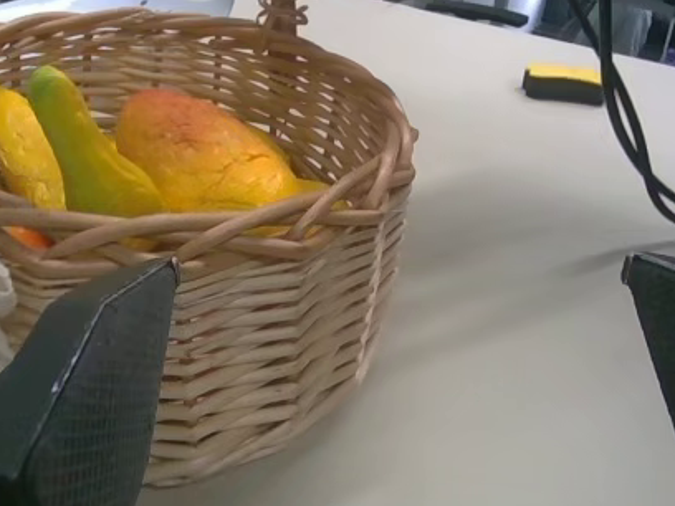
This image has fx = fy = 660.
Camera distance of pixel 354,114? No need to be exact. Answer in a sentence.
The camera is 309 mm from pixel 354,114.
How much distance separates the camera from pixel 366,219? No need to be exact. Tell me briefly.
About 189 mm.
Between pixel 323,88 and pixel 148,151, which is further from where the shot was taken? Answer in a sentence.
Pixel 323,88 lies farther out.
